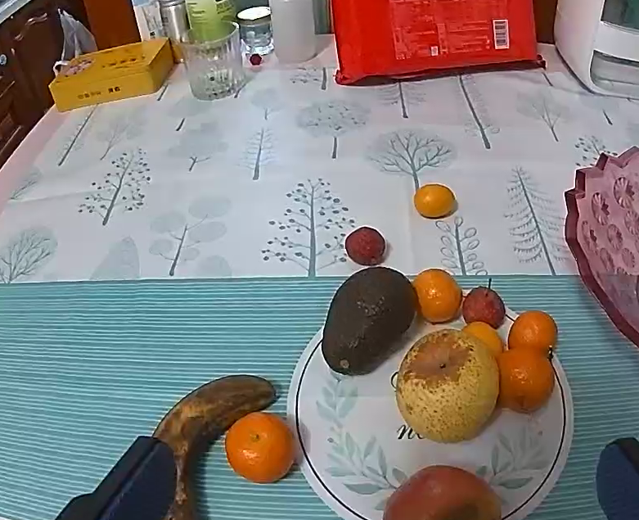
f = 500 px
depth reading for the surface at (227, 151):
0.554 m
front-most of the surface at (331, 327), the surface at (573, 158):
the surface at (331, 327)
depth reading for the surface at (577, 142):
0.523 m
the surface at (597, 338) camera depth:
0.351 m
the surface at (483, 512)–the surface at (597, 338) distance:
0.193 m
measured depth of the surface at (483, 512):
0.232 m
camera depth of the surface at (548, 160):
0.502 m
